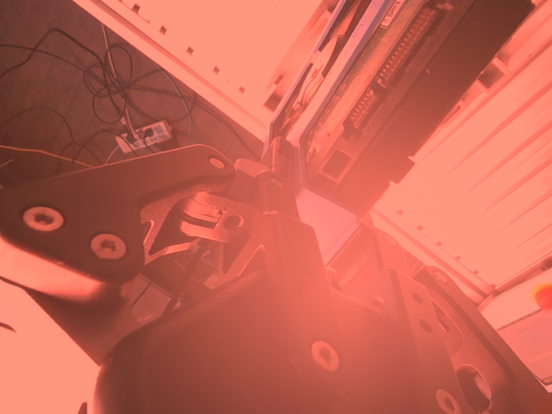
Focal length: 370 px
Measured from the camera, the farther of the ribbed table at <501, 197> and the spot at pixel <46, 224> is the ribbed table at <501, 197>.
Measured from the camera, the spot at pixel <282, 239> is 92 mm away.
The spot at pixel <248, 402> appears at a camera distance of 62 mm.
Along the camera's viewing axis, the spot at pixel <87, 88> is 1385 mm out.
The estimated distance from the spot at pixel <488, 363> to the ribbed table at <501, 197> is 464 mm.
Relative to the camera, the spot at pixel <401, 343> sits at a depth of 88 mm.
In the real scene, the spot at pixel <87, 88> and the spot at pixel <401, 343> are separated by 1571 mm, point to point.
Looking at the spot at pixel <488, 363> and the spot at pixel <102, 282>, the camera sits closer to the spot at pixel <102, 282>.
